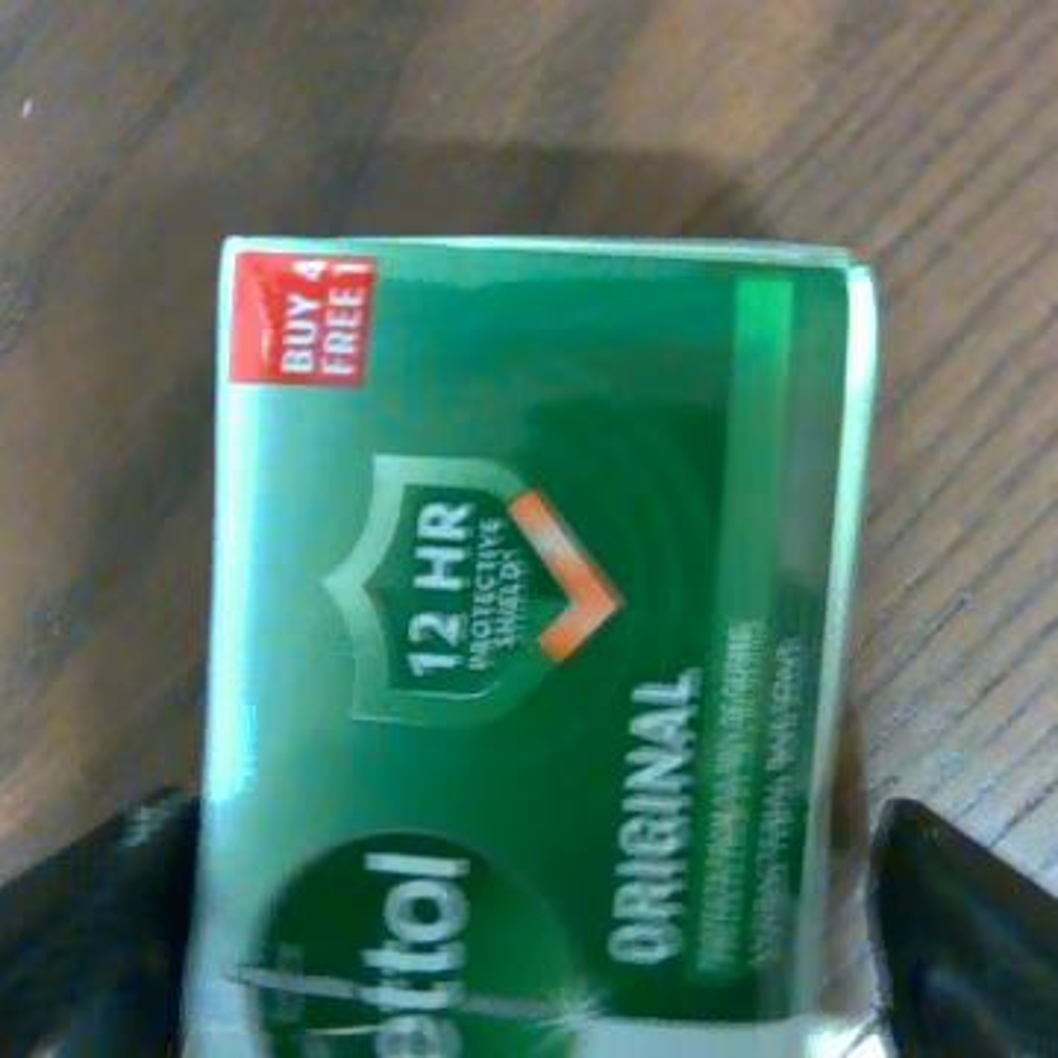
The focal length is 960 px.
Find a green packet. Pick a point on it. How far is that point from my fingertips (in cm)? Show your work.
Where the fingertips would meet: pixel (529, 875), depth ≈ 9.5 cm
Green packet: pixel (545, 439), depth ≈ 7.6 cm
Forward = object depth - fingertip depth = 7.6 - 9.5 = -1.9 cm
Right of the fingertips ≈ 0.1 cm
Down from the fingertips ≈ -4.2 cm
Distance = √(forward² + right² + down²) = √((-1.9)² + 0.1² + (-4.2)²) = 4.6 cm
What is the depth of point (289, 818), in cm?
7.8
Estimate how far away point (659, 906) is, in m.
0.076
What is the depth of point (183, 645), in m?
0.109
